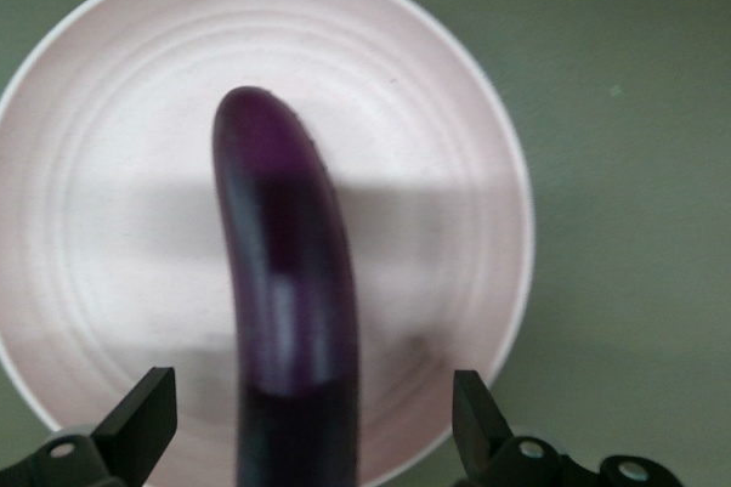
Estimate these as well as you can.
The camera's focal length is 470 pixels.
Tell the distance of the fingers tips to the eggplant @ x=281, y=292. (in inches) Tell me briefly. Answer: That's about 1.6 inches.
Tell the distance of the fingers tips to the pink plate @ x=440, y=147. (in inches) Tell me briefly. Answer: That's about 3.8 inches.
